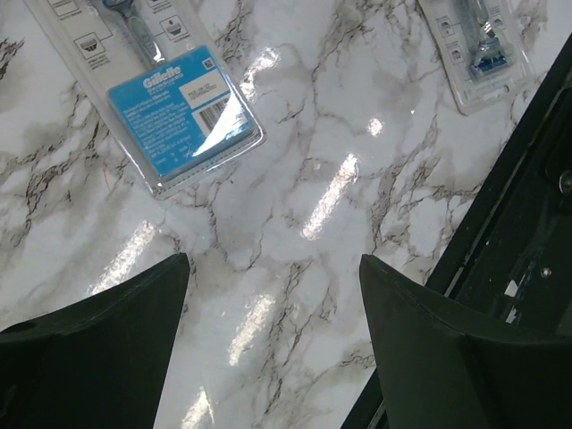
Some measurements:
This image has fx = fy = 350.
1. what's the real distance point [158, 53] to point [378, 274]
About 10 inches.
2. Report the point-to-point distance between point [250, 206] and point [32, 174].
roughly 6 inches
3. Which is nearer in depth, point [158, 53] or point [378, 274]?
Should be point [378, 274].
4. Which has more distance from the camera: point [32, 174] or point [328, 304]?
Point [328, 304] is the more distant one.
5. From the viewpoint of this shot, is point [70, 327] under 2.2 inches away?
No.
